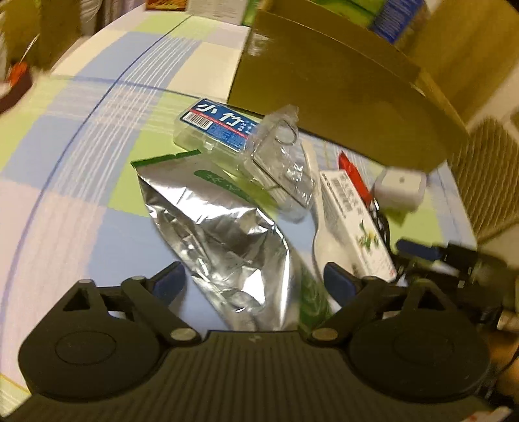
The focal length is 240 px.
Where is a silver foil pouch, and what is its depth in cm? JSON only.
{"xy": [246, 267], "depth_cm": 14.0}
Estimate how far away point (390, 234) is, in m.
0.259
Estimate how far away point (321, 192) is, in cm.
22.5
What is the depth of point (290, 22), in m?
0.177
